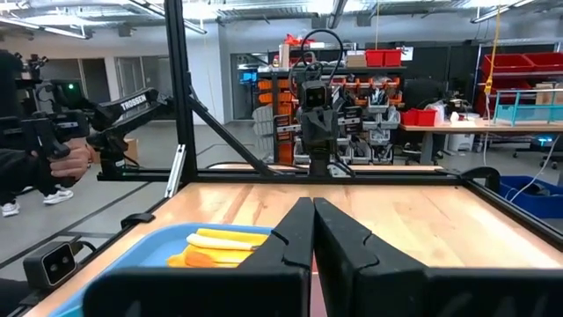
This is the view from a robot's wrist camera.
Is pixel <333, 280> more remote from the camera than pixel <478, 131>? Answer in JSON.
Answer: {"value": false}
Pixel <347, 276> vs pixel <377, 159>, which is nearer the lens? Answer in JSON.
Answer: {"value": "pixel <347, 276>"}
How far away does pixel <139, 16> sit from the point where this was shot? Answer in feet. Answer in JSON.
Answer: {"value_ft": 16.0}
